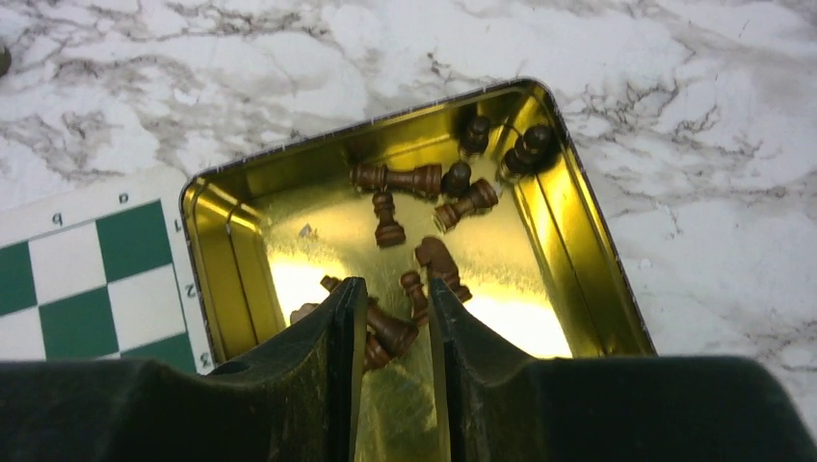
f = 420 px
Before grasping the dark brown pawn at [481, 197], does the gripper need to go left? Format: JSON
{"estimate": false}
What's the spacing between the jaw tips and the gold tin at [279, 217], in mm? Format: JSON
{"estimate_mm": 106}
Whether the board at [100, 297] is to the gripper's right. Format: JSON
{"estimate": false}
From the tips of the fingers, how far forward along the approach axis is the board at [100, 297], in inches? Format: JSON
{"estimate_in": 1.4}
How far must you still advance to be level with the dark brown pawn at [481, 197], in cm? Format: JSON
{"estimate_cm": 6.9}
